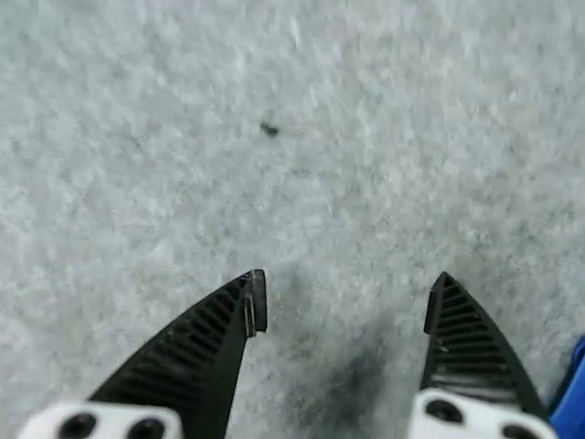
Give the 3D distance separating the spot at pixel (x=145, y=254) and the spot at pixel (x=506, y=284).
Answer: around 12.4cm
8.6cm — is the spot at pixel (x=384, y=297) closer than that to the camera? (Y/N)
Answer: N
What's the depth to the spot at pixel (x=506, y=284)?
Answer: around 14.5cm
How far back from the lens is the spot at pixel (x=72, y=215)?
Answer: around 13.5cm
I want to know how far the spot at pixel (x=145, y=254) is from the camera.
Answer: around 13.7cm
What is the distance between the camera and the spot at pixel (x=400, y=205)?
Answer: around 14.2cm
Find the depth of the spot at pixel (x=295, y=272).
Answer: around 14.0cm
